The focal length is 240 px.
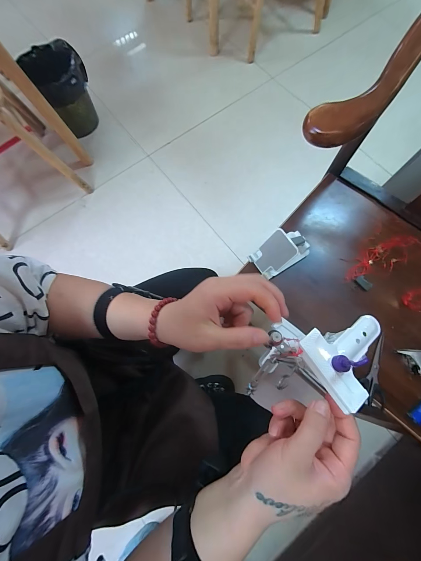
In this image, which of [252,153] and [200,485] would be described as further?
[252,153]

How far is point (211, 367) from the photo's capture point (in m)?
0.87

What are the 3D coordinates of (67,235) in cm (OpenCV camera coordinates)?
(-60.8, -19.0, 101.3)

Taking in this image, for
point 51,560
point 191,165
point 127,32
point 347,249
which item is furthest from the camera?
point 127,32

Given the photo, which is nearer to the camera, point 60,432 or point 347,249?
point 60,432

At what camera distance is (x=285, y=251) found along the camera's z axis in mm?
451

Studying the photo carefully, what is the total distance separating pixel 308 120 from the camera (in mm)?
347

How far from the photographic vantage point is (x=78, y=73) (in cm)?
99.8

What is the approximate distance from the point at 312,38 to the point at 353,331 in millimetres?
1868

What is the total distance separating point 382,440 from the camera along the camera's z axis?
0.76 meters

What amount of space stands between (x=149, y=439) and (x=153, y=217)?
0.84m

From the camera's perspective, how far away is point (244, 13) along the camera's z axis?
1.45 meters

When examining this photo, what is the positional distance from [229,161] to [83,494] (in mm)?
1197

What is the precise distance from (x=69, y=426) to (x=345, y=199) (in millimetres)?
678

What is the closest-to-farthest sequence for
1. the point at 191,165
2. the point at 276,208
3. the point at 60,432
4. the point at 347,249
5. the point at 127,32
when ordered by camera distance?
the point at 60,432
the point at 347,249
the point at 276,208
the point at 191,165
the point at 127,32

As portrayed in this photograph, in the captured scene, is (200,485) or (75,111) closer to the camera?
(200,485)

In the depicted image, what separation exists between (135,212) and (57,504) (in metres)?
1.00

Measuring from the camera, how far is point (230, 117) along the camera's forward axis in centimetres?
119.3

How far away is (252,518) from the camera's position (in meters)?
0.21

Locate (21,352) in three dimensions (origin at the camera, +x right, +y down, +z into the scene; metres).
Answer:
(-0.194, 0.074, 0.245)

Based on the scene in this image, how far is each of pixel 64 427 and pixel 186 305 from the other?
0.20 m

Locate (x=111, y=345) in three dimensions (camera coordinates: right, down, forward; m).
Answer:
(-0.190, 0.124, 0.457)

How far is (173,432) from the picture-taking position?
42.5cm
